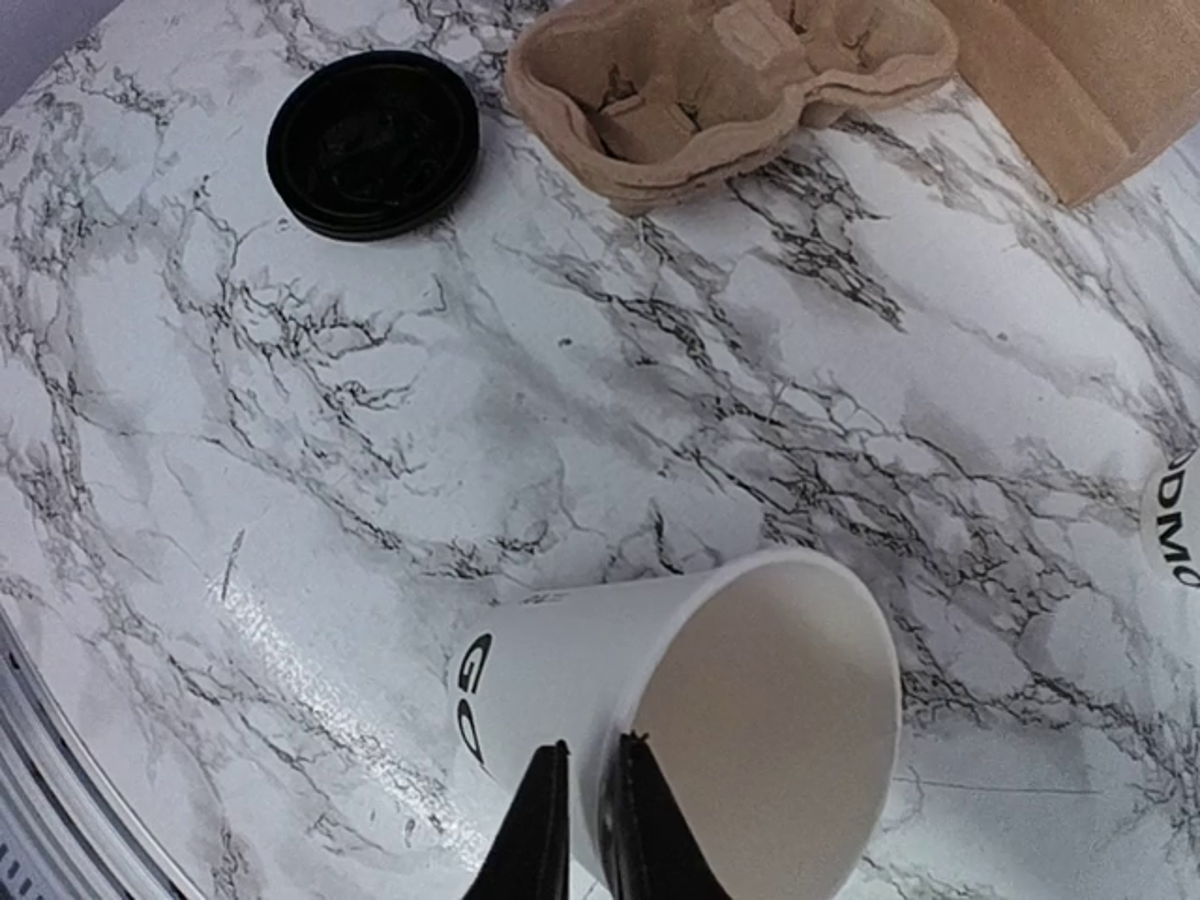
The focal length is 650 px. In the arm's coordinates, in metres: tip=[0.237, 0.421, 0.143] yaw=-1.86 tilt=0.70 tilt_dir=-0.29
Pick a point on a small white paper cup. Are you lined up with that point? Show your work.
Small white paper cup: at (722, 720)
Where the gripper would land, going straight down: (591, 772)
Offset right in the image: about 0.035 m
Offset up in the image: about -0.005 m, after correcting for the viewing angle (in raw pixels, the point is above the landing spot)
Image right, in the arm's axes = (cos(yaw), sin(yaw)) = (cos(-1.86), sin(-1.86)) = (-0.285, -0.958)
Image up, in the arm's axes = (-sin(yaw), cos(yaw)) = (0.958, -0.285)
Move = offset right * image right + offset up * image up = 0.035 * (-0.285, -0.958) + (-0.005) * (0.958, -0.285) = (-0.015, -0.032) m
Goal = tip + move = (0.237, 0.421) + (-0.015, -0.032) = (0.222, 0.389) m
Length of the move = sqrt((-0.015)^2 + (-0.032)^2) = 0.035 m
Lined up (within 0.02 m)? 0.035 >= 0.02, so no
